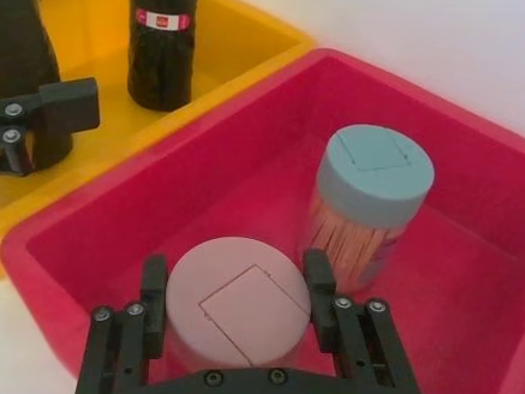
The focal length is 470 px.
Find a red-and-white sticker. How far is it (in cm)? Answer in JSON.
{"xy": [159, 22], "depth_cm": 29.4}
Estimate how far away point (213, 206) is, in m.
0.282
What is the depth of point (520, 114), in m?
0.269
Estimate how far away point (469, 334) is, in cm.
23.8
